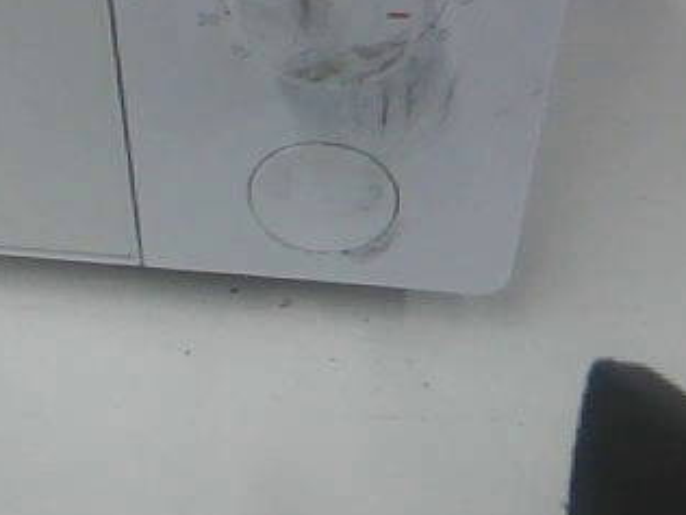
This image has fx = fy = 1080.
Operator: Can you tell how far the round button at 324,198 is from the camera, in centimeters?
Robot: Around 25.7cm.
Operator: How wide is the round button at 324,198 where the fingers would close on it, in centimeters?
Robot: Around 3.5cm.
